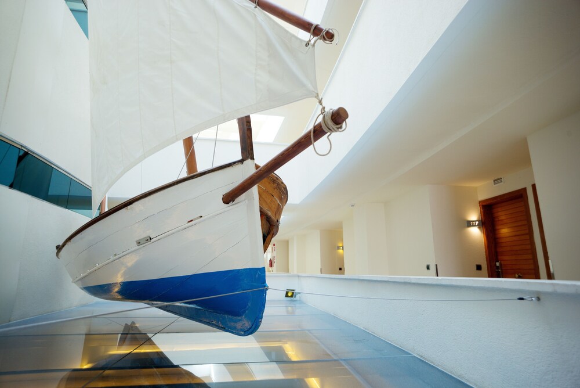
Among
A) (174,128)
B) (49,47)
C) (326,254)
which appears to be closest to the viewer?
(174,128)

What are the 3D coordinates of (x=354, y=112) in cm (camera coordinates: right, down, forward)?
(85, -108, 414)

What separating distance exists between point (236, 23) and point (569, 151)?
3498 millimetres

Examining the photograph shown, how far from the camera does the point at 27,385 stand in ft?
5.15

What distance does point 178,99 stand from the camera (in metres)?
1.97

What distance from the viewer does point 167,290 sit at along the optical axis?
234cm

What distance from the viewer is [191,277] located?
2.23 metres

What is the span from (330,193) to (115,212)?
15.6 ft

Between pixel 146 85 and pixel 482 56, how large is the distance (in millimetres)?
2593

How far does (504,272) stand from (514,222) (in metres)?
0.88

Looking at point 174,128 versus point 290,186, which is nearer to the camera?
point 174,128

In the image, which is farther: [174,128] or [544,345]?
[174,128]

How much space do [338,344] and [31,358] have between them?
220 cm

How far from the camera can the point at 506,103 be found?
10.3ft

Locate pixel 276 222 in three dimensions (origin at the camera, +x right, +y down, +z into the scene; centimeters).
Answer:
(-12, 25, 281)

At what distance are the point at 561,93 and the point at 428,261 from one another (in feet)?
11.0

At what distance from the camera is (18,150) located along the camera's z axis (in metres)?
3.47

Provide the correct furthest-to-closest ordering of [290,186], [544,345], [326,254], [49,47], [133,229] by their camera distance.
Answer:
[326,254] → [290,186] → [49,47] → [133,229] → [544,345]

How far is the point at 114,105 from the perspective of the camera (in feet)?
8.52

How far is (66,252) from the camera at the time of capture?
131 inches

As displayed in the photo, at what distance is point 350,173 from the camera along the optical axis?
5.30 metres

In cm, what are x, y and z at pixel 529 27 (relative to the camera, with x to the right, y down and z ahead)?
(165, -115, 215)

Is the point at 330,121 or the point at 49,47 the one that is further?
the point at 49,47
